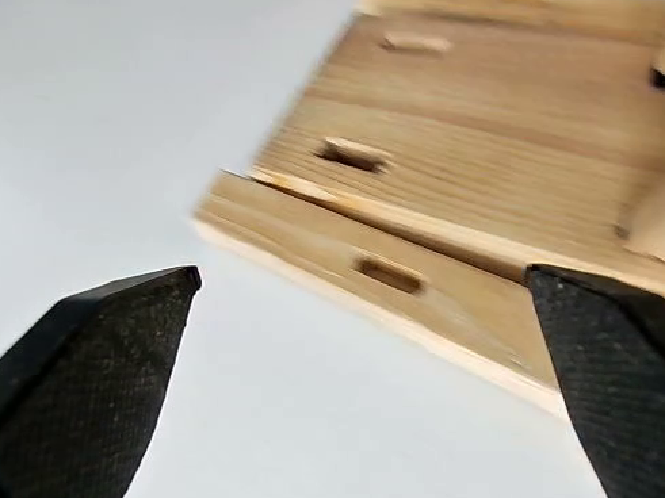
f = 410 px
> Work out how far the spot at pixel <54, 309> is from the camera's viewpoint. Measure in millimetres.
About 70 millimetres
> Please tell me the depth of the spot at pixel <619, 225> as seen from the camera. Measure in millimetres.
About 158 millimetres
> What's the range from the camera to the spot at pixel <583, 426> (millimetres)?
About 75 millimetres
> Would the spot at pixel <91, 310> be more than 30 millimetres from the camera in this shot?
Yes
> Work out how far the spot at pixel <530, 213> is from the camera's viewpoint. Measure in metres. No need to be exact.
About 0.17 metres
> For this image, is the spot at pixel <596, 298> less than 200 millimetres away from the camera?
Yes
